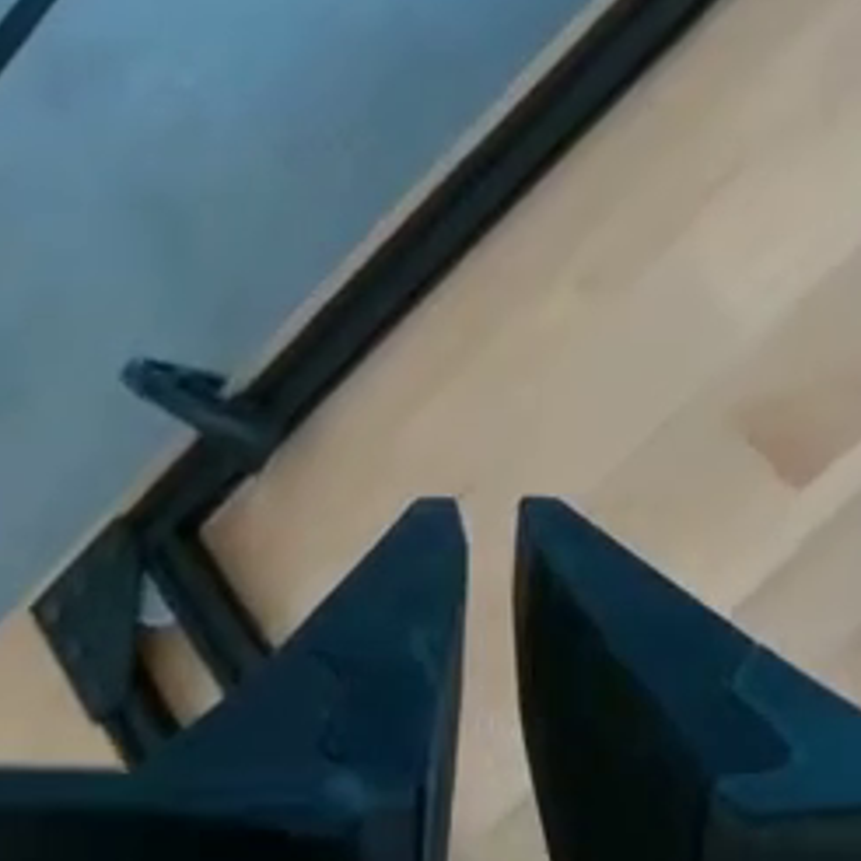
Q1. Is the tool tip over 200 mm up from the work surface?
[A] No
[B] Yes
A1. [B] Yes

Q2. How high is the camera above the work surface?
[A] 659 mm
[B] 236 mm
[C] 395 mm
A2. [C] 395 mm

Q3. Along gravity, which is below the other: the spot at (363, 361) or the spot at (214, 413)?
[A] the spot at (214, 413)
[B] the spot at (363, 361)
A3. [B] the spot at (363, 361)

